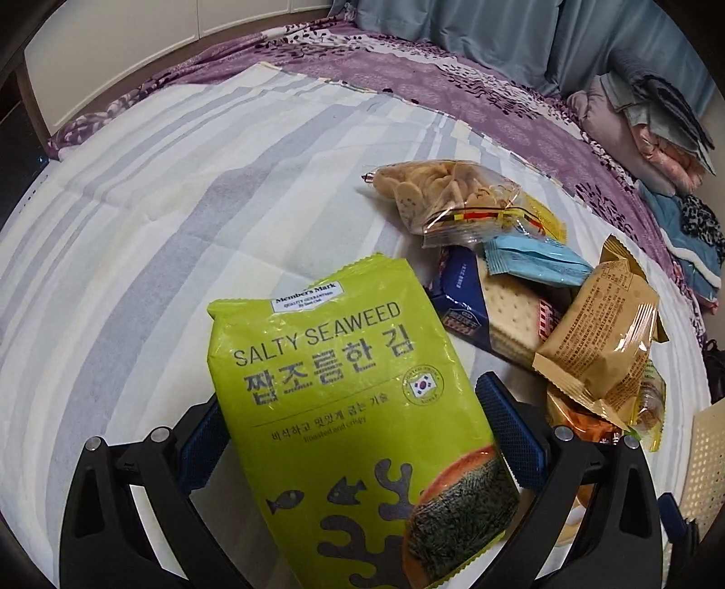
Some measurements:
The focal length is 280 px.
<question>The spot at (375, 481) is how far from the camera? Use a full sentence.</question>
<answer>The distance between the lens and the spot at (375, 481) is 7 centimetres.</answer>
<question>Find the distance between the spot at (322, 333) and the camera. Use a full sentence.</question>
<answer>The camera sees the spot at (322, 333) at a depth of 9 centimetres.</answer>
<question>Depth to the spot at (487, 368), please. Use a full sentence.</question>
<answer>The camera's distance to the spot at (487, 368) comes out to 13 centimetres.</answer>
<question>Report the depth value at the spot at (364, 527). Use a full sentence.</question>
<answer>In camera coordinates, the spot at (364, 527) has a depth of 6 centimetres.</answer>
<question>Depth to the spot at (414, 150), please. Use a full sentence.</question>
<answer>The camera sees the spot at (414, 150) at a depth of 25 centimetres.</answer>
<question>Depth estimate for the spot at (178, 315), please. Use a full sentence.</question>
<answer>The distance between the lens and the spot at (178, 315) is 12 centimetres.</answer>
<question>Estimate the distance between the camera and the spot at (458, 504). Use a full sentence.</question>
<answer>The range from the camera to the spot at (458, 504) is 7 centimetres.</answer>
<question>what is distance between the spot at (322, 333) and the spot at (458, 504)
Use a full sentence.</question>
<answer>The straight-line distance between the spot at (322, 333) and the spot at (458, 504) is 7 centimetres.</answer>
